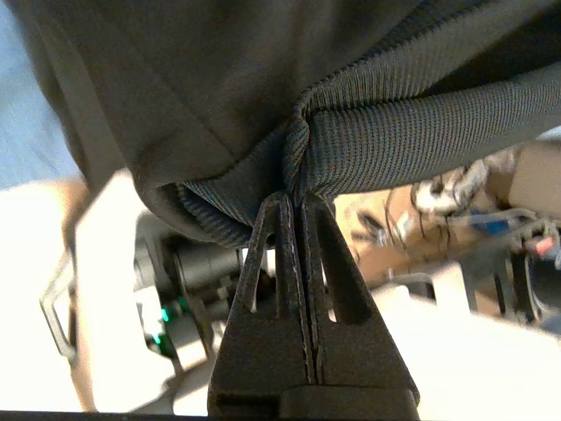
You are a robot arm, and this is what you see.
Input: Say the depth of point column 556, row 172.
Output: Along the camera's viewing axis, point column 556, row 172 is 123 cm out.
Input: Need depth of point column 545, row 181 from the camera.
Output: Point column 545, row 181 is at a depth of 126 cm.
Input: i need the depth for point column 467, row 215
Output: Point column 467, row 215 sits 145 cm from the camera.
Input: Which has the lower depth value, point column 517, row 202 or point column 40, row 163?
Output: Of point column 517, row 202 and point column 40, row 163, the shallower in depth is point column 40, row 163.
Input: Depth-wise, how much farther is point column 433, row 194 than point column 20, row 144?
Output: Measured from the camera, point column 433, row 194 sits behind point column 20, row 144 by 113 cm.
